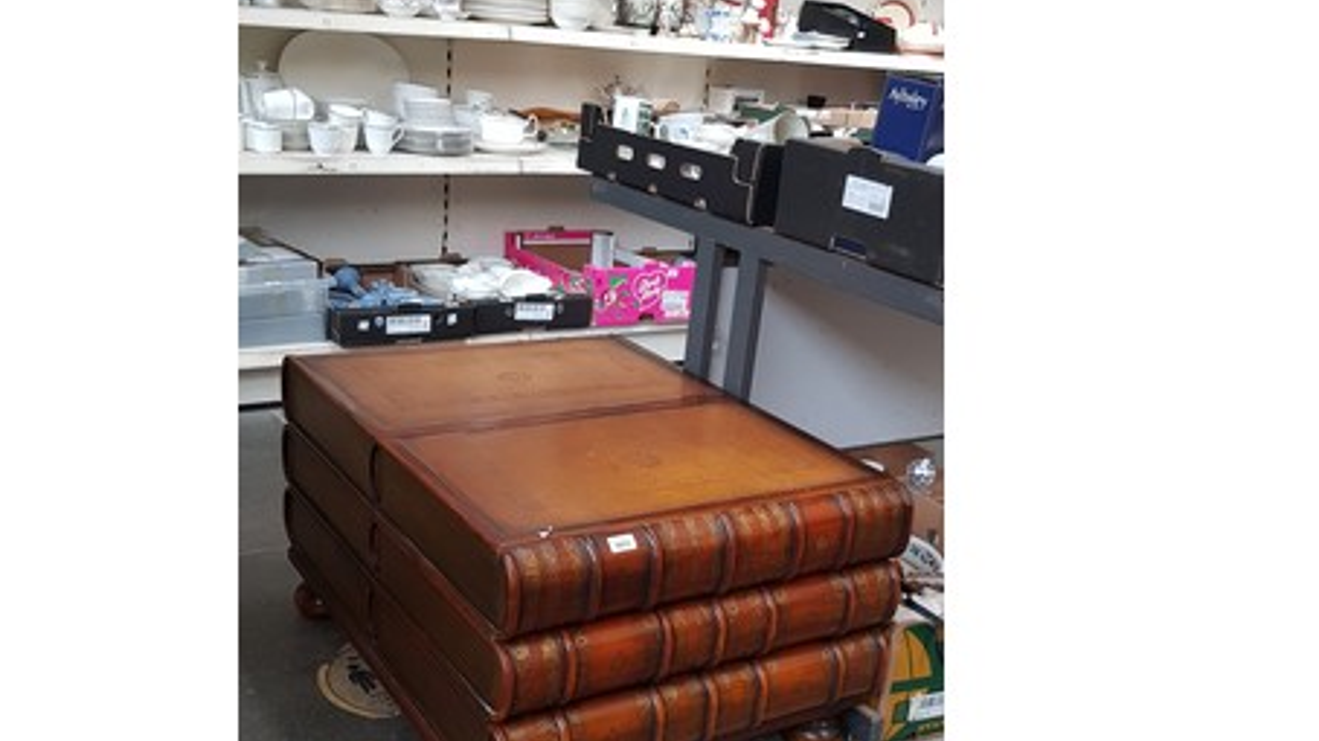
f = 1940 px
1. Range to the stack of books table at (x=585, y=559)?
It's 3.02 metres away.
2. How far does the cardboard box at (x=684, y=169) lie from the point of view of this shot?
About 3.62 metres.
